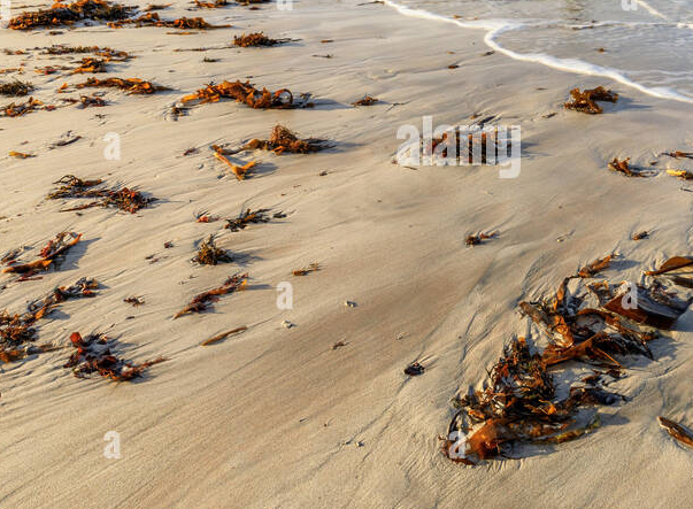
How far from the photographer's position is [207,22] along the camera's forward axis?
27.7 feet

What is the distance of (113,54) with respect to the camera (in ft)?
23.6

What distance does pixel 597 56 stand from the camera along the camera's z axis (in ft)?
22.3

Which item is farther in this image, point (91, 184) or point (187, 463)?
point (91, 184)

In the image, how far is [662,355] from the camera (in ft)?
8.69

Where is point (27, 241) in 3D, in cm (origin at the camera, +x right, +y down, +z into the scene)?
(-173, -10, 392)

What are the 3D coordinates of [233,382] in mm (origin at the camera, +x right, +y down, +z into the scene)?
(-444, 524, 2866)

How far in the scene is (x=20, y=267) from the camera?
12.1ft

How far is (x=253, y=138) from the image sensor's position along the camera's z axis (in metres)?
5.10

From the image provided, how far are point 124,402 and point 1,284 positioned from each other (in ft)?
4.01

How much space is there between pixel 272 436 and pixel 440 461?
65 cm

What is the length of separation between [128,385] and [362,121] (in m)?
3.14

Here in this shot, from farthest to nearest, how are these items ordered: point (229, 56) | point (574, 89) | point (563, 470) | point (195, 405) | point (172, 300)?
point (229, 56) > point (574, 89) > point (172, 300) > point (195, 405) > point (563, 470)

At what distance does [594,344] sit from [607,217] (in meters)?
1.24

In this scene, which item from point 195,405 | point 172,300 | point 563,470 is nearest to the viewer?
point 563,470

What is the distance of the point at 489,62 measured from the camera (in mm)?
6672

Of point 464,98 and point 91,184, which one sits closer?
point 91,184

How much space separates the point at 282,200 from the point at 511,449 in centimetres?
238

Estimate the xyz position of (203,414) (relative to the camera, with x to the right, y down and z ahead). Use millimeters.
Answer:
(-532, 618, 2723)

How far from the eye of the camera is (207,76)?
6496 mm

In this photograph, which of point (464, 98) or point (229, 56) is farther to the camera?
point (229, 56)

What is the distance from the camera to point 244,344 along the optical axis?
3.05 meters

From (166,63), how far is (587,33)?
5.17m
